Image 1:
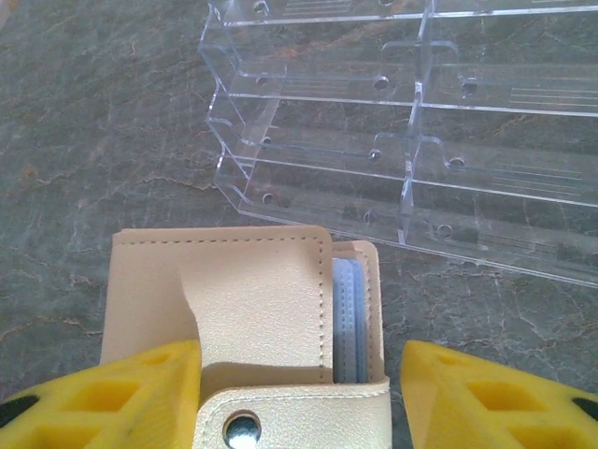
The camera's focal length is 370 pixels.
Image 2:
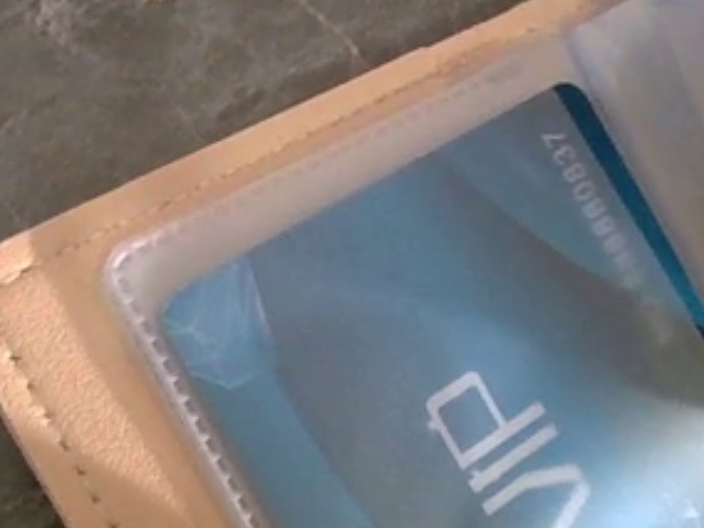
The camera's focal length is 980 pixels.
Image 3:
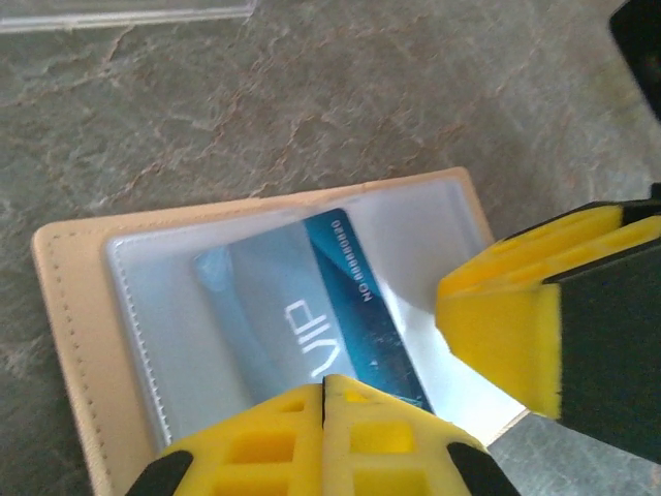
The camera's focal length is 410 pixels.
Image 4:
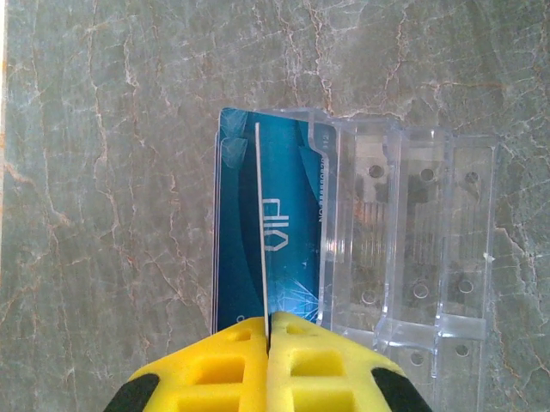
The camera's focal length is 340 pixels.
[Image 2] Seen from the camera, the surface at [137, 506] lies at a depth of four inches.
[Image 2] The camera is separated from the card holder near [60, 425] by four inches.
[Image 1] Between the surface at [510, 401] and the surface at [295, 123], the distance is seven inches.
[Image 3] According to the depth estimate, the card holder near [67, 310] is four inches from the camera.
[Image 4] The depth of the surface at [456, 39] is seven inches.
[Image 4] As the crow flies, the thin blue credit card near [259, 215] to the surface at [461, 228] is five inches.
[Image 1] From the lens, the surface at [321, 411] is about three inches away.
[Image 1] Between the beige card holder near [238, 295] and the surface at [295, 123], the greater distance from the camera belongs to the surface at [295, 123].
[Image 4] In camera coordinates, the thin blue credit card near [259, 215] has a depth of five inches.
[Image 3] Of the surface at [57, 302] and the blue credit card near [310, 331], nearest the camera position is the surface at [57, 302].
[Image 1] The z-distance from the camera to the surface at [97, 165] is eleven inches.
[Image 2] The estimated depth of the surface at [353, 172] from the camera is four inches.
